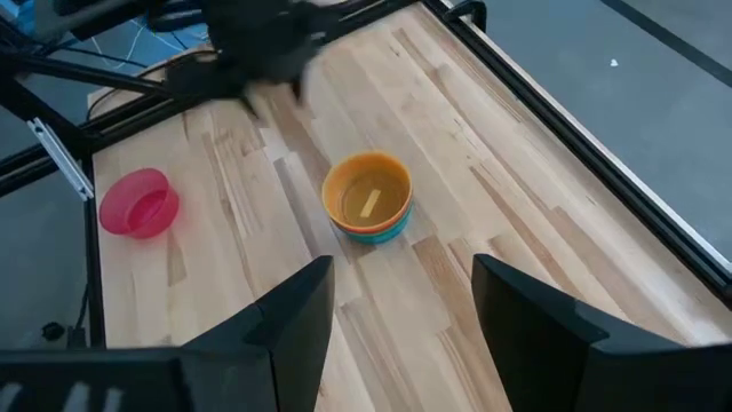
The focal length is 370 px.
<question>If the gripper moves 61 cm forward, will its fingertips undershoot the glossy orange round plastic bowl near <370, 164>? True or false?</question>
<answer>false</answer>
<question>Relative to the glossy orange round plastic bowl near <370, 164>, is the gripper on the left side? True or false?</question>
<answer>false</answer>
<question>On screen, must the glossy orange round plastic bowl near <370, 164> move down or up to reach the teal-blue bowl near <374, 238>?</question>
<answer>down</answer>
